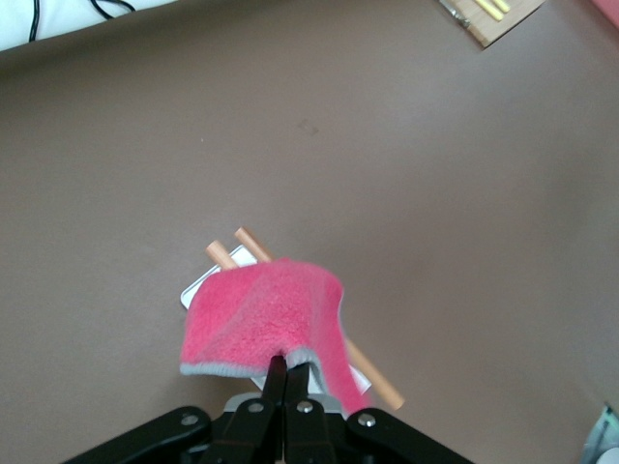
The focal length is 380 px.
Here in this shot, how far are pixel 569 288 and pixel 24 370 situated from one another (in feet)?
2.593

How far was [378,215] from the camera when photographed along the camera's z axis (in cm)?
56.9

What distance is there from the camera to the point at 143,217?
1.482 feet

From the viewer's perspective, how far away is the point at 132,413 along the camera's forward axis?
38.1 cm

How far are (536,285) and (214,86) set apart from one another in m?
0.611

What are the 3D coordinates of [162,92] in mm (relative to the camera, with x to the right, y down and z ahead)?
(-207, -199, 516)

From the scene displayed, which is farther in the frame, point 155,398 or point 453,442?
point 453,442

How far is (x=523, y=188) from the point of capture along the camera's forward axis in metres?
0.704

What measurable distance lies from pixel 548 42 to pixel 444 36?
1.124 ft

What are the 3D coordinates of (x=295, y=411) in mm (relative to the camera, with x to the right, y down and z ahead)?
(-5, 54, 115)

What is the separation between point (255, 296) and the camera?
188 mm

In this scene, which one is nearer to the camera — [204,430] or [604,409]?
[204,430]

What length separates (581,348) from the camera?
61.8 cm

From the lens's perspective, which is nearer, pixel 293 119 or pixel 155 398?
pixel 155 398

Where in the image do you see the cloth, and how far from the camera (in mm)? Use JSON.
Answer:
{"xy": [261, 319], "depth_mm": 174}

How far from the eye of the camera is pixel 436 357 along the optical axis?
0.521 metres

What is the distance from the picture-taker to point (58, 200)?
1.395ft

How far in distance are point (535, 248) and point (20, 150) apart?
77.7 cm
